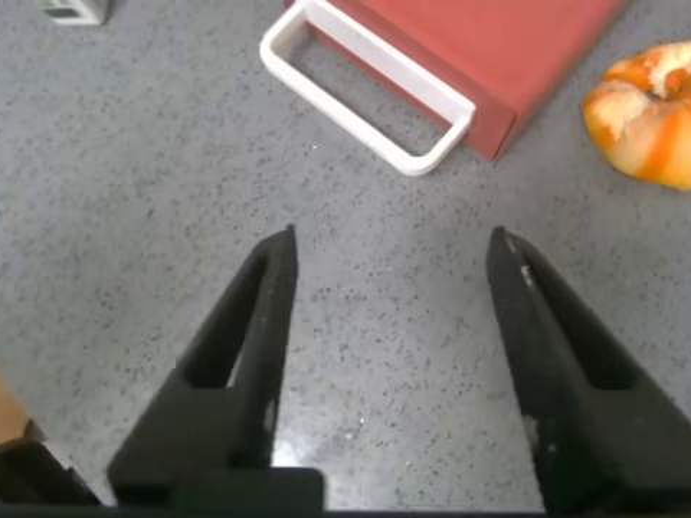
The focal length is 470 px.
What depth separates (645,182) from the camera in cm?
32.2

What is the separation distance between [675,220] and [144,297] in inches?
14.82

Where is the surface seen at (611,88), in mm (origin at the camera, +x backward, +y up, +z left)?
(-316, 117, -183)

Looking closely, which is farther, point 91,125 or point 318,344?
point 91,125

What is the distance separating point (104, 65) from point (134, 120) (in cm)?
5.9

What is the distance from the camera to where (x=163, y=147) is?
0.362 metres

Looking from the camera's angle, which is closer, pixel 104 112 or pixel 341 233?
pixel 341 233

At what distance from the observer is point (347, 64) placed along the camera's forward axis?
1.186ft

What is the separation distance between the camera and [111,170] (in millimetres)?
362

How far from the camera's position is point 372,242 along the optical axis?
330 mm

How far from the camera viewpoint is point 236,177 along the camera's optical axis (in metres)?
0.350

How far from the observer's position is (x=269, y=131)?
35.6 centimetres

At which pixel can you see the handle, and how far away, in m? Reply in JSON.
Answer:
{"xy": [367, 100], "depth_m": 0.354}

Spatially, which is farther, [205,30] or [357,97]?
[205,30]

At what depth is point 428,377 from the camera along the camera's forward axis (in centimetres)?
30.8

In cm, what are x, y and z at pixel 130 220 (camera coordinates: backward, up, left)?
(-35.1, 2.8, 16.0)

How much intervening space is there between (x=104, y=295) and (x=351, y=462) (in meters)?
0.212

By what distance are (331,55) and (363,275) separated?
175 mm
